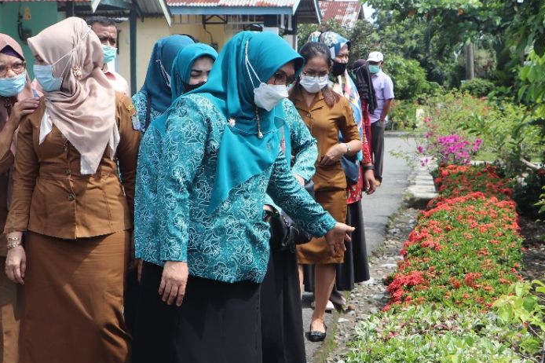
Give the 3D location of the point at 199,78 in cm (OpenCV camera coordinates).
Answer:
(-36, -51, 444)

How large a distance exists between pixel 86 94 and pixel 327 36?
3217mm

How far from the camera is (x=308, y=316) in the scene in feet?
21.9

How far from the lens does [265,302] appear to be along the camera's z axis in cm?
423

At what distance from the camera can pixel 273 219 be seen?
14.0 ft

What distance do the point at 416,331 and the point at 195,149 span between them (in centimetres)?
183

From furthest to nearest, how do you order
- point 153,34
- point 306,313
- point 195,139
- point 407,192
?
point 153,34 > point 407,192 > point 306,313 > point 195,139

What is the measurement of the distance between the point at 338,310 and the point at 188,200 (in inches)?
140

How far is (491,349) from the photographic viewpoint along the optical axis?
13.1ft

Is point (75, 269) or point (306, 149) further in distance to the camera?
point (306, 149)

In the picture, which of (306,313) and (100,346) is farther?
(306,313)

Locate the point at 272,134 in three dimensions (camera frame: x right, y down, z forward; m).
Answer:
(0.00, -0.20, 3.91)

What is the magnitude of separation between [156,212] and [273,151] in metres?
0.60

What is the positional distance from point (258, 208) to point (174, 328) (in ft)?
1.96

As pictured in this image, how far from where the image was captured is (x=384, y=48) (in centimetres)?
3294

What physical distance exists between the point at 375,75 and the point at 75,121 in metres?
7.56

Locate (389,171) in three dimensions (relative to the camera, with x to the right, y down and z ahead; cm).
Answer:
(223, -19, 1717)

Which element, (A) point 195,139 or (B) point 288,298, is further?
(B) point 288,298

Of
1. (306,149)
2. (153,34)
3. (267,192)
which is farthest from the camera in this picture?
(153,34)

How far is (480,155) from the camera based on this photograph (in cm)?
1224

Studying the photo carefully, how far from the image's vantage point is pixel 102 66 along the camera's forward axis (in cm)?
431

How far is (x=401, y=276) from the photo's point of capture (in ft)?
20.6

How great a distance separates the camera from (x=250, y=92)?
379 cm
